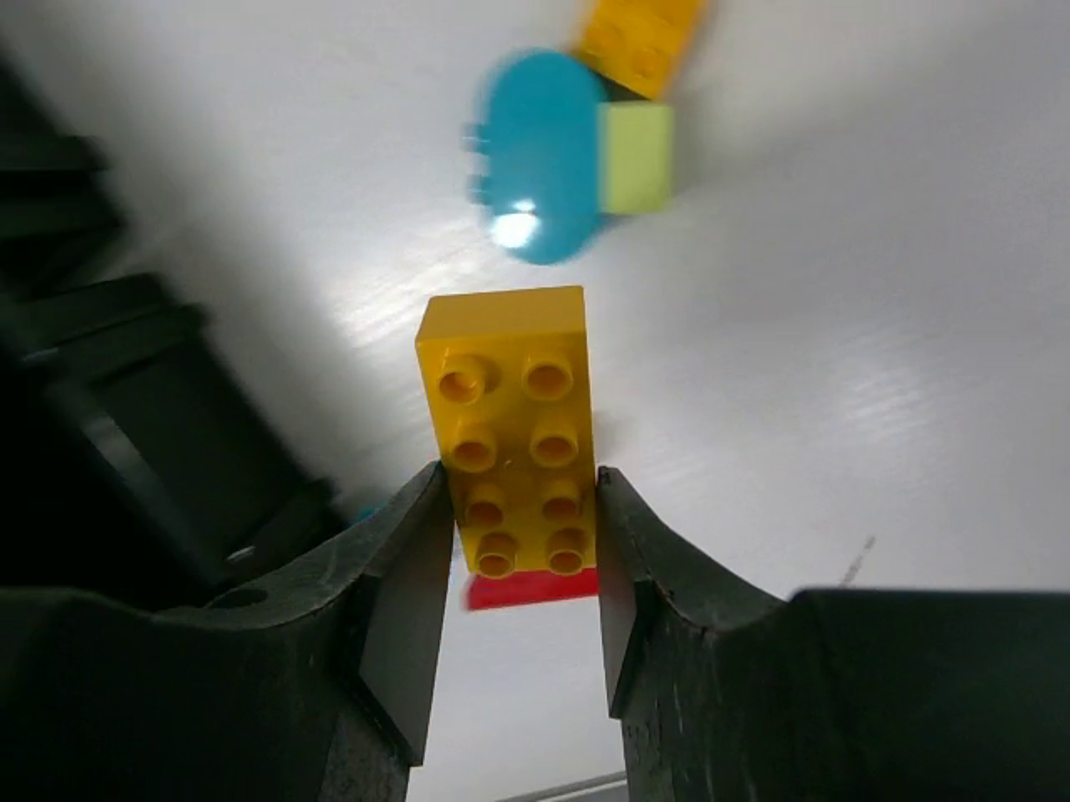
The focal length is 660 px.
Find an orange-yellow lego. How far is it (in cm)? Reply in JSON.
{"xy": [504, 355], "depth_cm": 12.3}
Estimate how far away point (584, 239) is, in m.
0.209
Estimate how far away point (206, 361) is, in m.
0.265
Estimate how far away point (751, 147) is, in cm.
22.1
